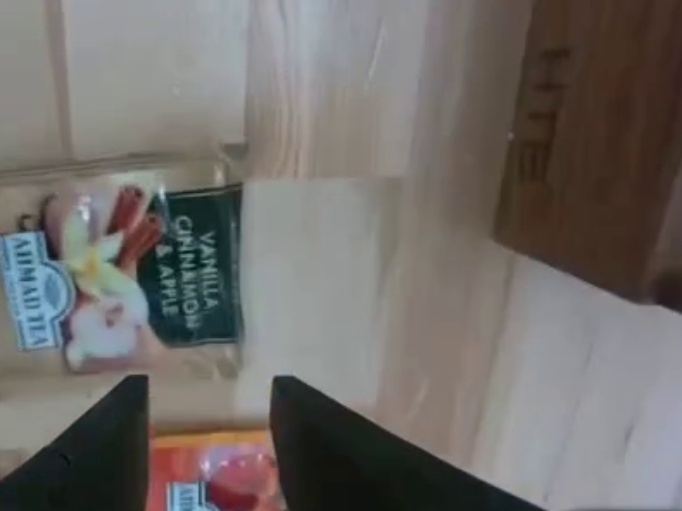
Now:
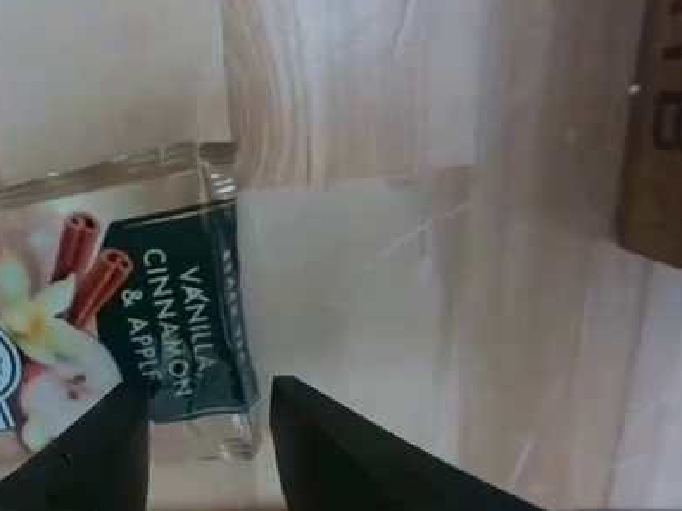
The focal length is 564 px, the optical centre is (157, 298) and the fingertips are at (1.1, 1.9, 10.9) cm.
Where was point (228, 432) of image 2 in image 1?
[220, 358]
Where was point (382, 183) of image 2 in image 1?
[345, 184]
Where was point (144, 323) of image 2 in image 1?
[170, 270]
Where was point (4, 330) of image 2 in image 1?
[65, 269]
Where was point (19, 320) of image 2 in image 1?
[78, 262]
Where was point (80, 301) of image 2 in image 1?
[125, 251]
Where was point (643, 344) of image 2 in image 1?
[508, 310]
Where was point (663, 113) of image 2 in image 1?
[525, 154]
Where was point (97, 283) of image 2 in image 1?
[139, 239]
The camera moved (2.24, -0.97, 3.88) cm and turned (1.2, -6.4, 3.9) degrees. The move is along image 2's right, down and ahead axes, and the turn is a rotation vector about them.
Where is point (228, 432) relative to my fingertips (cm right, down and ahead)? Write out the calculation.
Same point in image 1: (220, 358)
Lens distortion: small
Without the rotation = (220, 358) rotated by (-1.2, 6.4, -3.9) degrees = (290, 365)
Disparity in y = 365 - 432 = -67 px
Pixels from centre = 365 - 298 = 67 px
Depth = (focal length · move down - pixels from centre · move ahead) / disparity = (564 · (-0.97) - 67 · 3.88) / (-67) = (-547.08 - 259.96) / (-67) = -807.04 / (-67) = 12.0 cm
Right of the camera = (x - centre x) · depth / focal length = (228 - 157) · 12.0 / 564 = 1.5 cm
Down from the camera = (y - centre y) · depth / focal length = (432 - 298) · 12.0 / 564 = 2.9 cm
From the fingertips = (right, down, depth) - fingertips = (1.5, 2.9, 12.0) - (1.1, 1.9, 10.9) = (0.4, 1.0, 1.1) cm
Between the fingers? maybe
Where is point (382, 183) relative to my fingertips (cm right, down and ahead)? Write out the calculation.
Same point in image 1: (345, 184)
Lens distortion: small
Without the rotation = (345, 184) rotated by (-1.2, 6.4, -3.9) degrees = (409, 176)
Disparity in x = 409 - 382 = 27 px
Pixels from centre = 409 - 157 = 252 px
Depth = (focal length · move right - pixels from centre · move ahead) / disparity = (564 · 2.24 - 252 · 3.88) / 27 = (1263.36 - 977.76) / 27 = 285.6 / 27 = 10.6 cm
Right of the camera = (x - centre x) · depth / focal length = (382 - 157) · 10.6 / 564 = 4.2 cm
Down from the camera = (y - centre y) · depth / focal length = (183 - 298) · 10.6 / 564 = -2.2 cm
From the fingertips = (right, down, depth) - fingertips = (4.2, -2.2, 10.6) - (1.1, 1.9, 10.9) = (3.1, -4.1, -0.3) cm
Between the fingers? no
